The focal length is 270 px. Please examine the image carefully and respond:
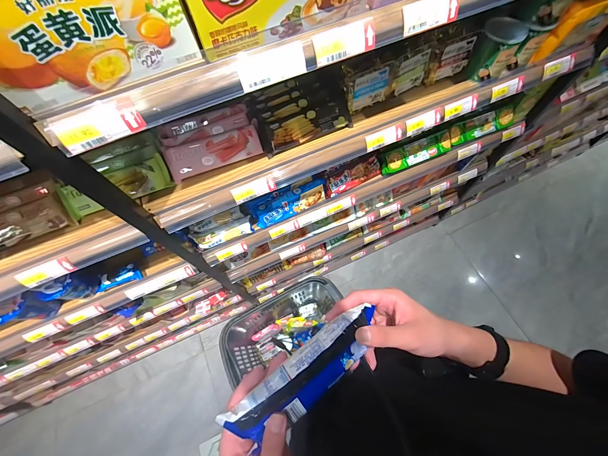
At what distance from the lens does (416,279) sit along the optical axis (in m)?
1.616

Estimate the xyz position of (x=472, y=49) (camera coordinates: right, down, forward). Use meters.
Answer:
(0.379, -0.404, 0.599)

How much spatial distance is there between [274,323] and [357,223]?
2.166ft

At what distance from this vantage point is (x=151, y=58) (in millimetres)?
323

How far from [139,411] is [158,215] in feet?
4.374

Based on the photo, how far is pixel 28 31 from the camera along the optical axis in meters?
0.260

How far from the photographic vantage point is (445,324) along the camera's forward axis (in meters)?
0.304

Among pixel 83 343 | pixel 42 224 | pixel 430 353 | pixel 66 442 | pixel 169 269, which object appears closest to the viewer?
pixel 430 353

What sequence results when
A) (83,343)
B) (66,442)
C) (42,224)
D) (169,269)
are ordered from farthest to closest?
(66,442) > (83,343) > (169,269) > (42,224)

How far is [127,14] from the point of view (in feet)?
0.921

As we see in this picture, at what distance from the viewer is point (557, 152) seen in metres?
1.600

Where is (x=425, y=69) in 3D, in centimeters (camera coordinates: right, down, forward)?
(27.9, -36.5, 61.1)

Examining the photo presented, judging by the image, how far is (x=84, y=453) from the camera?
1.272m

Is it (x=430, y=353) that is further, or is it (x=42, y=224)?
(x=42, y=224)

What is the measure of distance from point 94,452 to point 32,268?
4.452 feet

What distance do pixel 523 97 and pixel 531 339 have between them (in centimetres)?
138.9

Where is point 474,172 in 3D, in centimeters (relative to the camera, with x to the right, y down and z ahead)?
(71.5, -23.5, 111.5)

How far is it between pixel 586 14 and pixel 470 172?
1.951 feet

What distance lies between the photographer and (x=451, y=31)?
23.20 inches

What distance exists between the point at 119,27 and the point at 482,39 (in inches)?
27.13

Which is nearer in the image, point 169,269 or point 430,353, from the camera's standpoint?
point 430,353

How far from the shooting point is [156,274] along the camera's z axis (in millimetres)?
747
